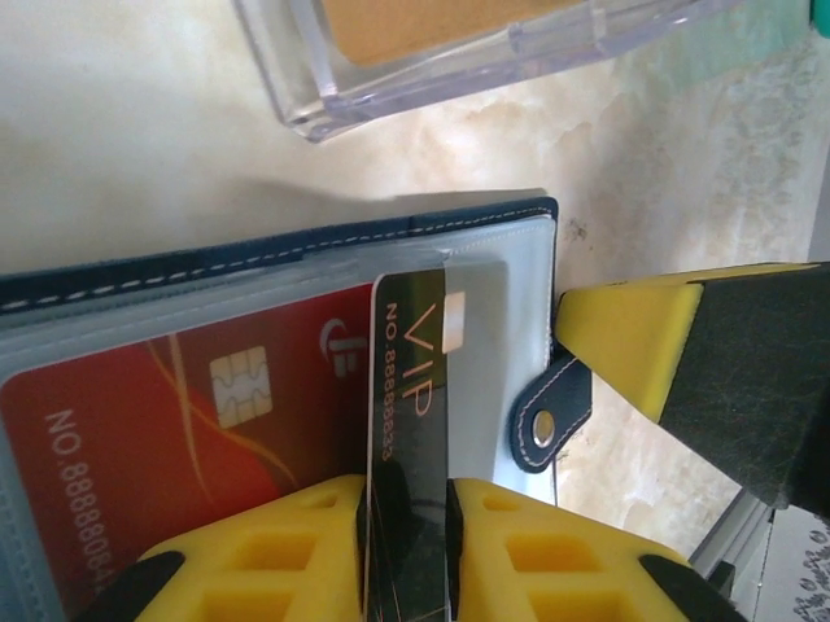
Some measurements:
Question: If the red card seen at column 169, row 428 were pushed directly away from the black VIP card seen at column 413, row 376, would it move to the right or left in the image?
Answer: Left

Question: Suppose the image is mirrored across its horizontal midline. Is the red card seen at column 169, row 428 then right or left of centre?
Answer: Left

